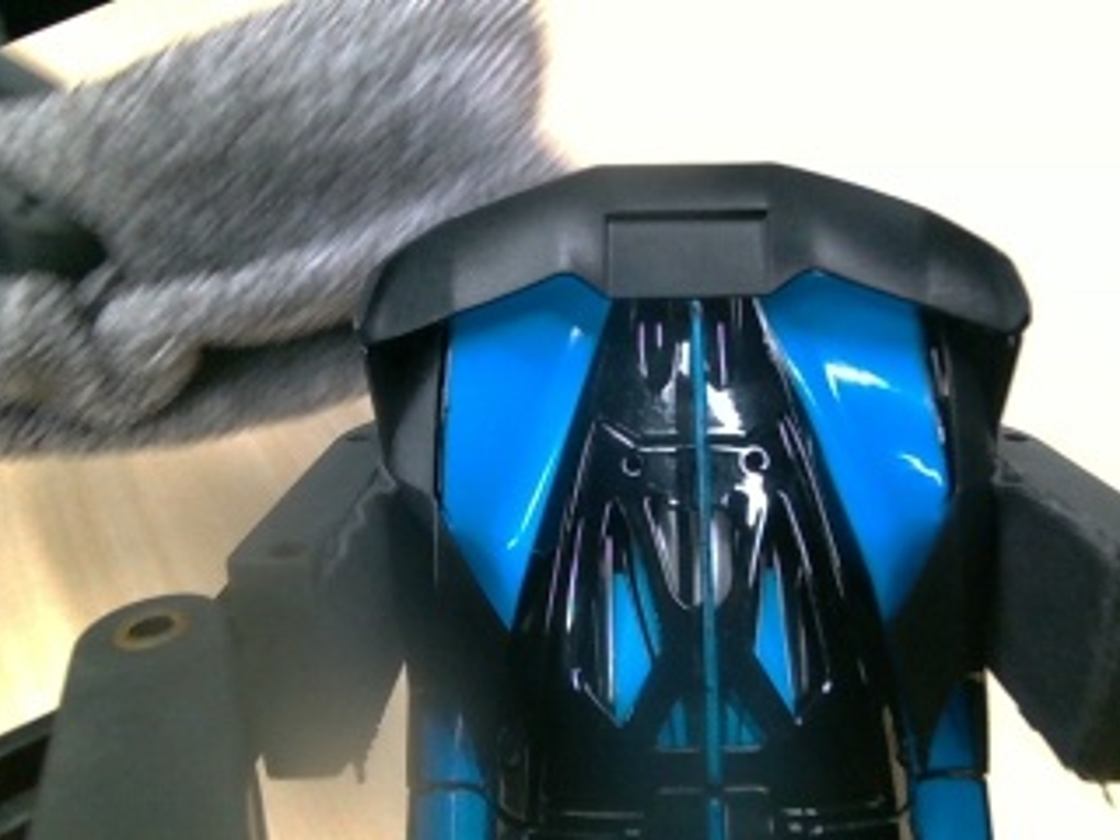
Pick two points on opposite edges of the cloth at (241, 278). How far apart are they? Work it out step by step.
Actual span ≈ 7.1 cm
Edges: (171, 55), (285, 416)
Span in pixels = √((285 - 171)² + (416 - 55)²) = 379 px
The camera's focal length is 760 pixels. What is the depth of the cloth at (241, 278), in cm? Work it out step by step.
Distance = focal length · actual span / span in pixels = 760 · 7.1 / 379 = 14.2 cm
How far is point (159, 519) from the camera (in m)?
0.219
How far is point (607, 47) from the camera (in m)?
0.345
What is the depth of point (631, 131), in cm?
30.5
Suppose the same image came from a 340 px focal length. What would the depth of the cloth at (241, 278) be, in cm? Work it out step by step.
Distance = focal length · actual span / span in pixels = 340 · 7.1 / 379 = 6.4 cm
